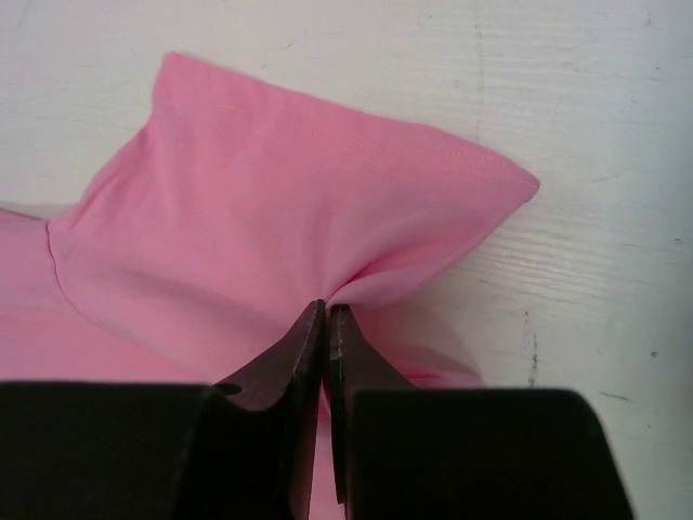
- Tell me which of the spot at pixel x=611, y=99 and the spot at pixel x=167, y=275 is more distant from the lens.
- When the spot at pixel x=611, y=99 and the spot at pixel x=167, y=275 are compared by camera distance, the farther is the spot at pixel x=167, y=275.
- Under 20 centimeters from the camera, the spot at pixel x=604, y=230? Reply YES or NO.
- YES.
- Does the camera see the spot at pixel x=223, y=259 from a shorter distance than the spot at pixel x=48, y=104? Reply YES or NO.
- YES.
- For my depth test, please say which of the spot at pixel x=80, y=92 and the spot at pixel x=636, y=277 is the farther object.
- Between the spot at pixel x=636, y=277 and the spot at pixel x=80, y=92, the one that lies farther from the camera is the spot at pixel x=80, y=92.
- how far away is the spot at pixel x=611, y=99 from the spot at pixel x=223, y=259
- The spot at pixel x=611, y=99 lies at a distance from the spot at pixel x=223, y=259 of about 17.8 centimeters.
